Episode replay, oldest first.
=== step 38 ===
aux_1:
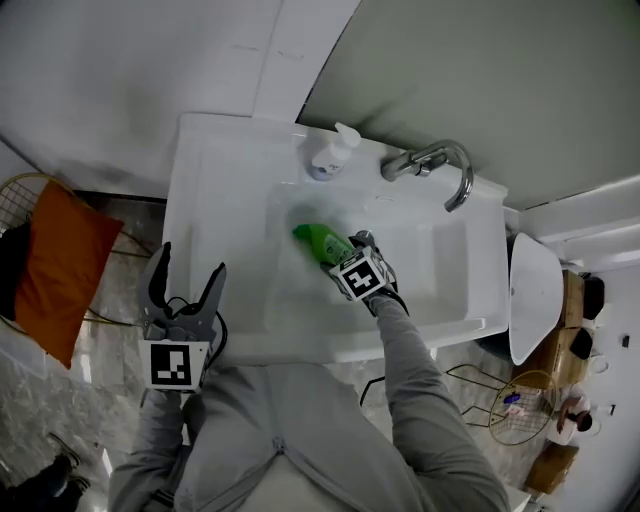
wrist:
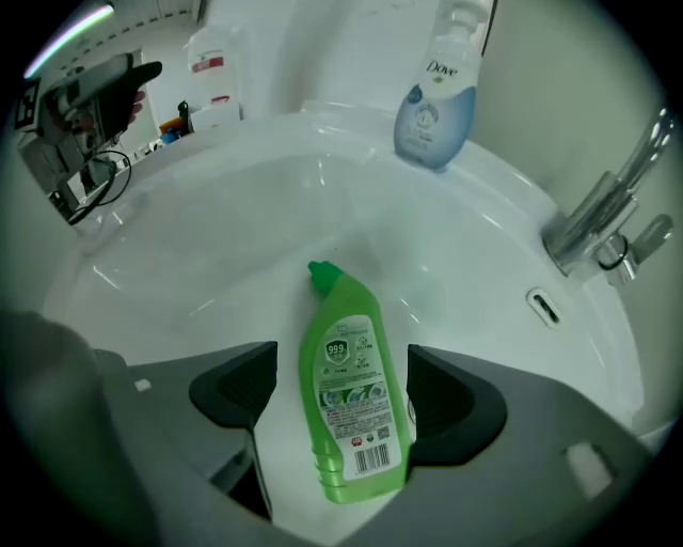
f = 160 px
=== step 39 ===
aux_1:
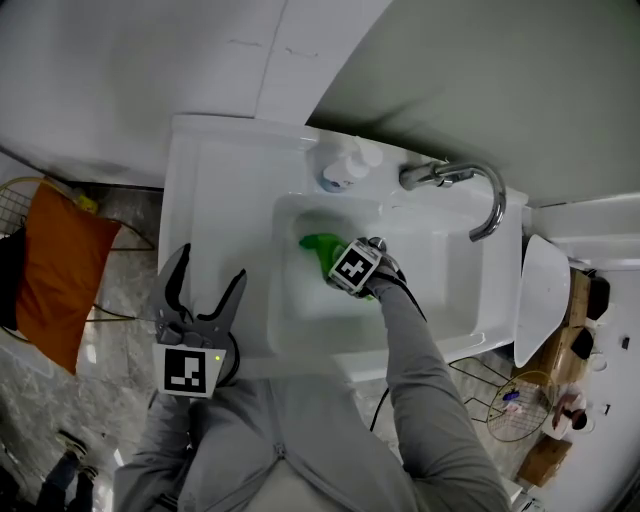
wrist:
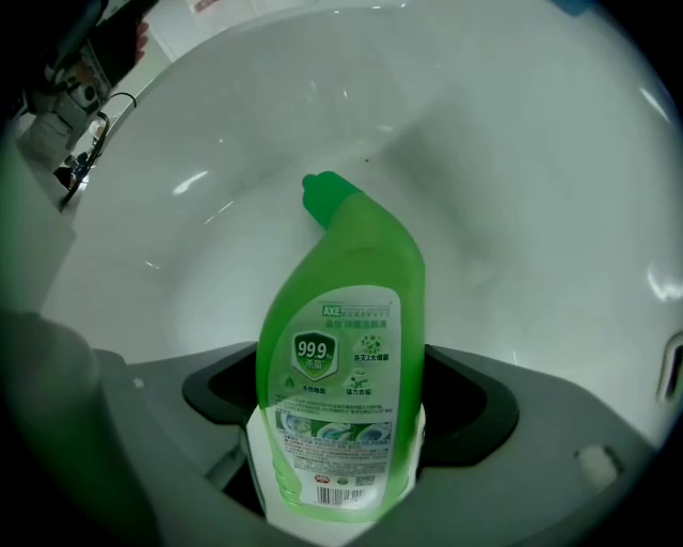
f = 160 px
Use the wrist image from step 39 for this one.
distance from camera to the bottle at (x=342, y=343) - 7.9 cm
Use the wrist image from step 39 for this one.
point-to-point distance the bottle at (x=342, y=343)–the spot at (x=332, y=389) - 2.8 cm
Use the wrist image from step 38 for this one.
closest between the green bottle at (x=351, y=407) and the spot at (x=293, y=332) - the green bottle at (x=351, y=407)
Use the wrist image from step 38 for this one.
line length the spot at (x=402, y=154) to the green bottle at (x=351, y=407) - 22.2 cm
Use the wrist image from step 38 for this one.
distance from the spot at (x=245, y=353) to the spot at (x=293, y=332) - 11.1 cm
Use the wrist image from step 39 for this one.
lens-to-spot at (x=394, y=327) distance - 7.8 cm
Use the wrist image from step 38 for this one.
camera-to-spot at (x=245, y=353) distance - 6.4 cm
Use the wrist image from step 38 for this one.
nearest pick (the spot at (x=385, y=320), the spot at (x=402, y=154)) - the spot at (x=402, y=154)
